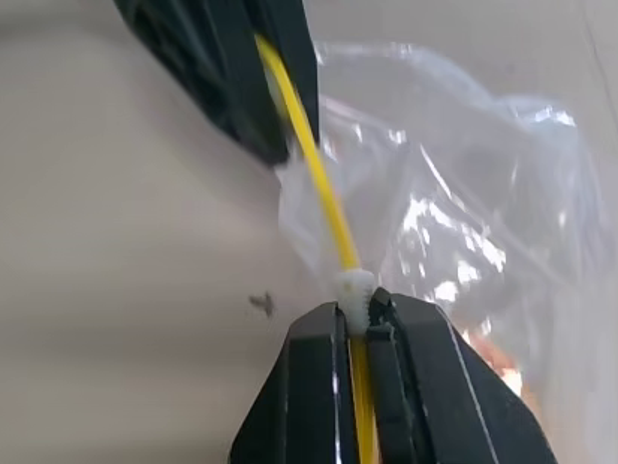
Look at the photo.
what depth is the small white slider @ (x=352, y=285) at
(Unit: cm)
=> Around 9.1 centimeters.
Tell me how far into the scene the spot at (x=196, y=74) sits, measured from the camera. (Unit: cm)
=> Roughly 12.5 centimeters from the viewpoint.
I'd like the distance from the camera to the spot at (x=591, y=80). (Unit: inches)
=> Estimated at 11.4 inches.
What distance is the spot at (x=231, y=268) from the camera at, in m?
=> I'd say 0.159 meters.
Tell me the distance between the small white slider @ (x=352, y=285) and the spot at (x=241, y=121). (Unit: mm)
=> Somewhere around 50 millimeters.
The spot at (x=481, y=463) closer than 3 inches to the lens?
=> yes
